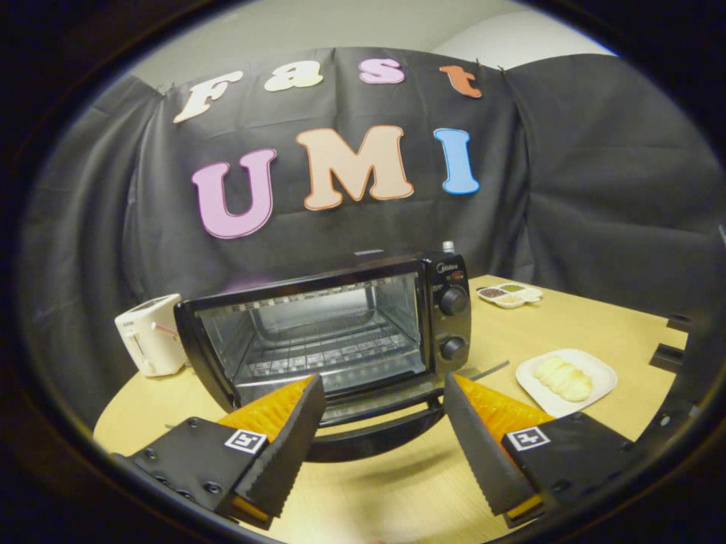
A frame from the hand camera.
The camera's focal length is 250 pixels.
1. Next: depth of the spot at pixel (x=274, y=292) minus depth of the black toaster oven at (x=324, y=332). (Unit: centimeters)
-19.2 centimeters
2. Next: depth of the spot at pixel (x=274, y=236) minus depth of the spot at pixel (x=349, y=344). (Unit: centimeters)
33.4 centimeters
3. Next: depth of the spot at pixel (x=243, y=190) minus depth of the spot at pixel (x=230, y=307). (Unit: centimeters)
44.6 centimeters
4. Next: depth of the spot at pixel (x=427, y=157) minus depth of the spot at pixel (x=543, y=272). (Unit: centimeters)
-12.7 centimeters
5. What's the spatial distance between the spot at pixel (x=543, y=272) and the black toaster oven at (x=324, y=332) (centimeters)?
97.6 centimeters
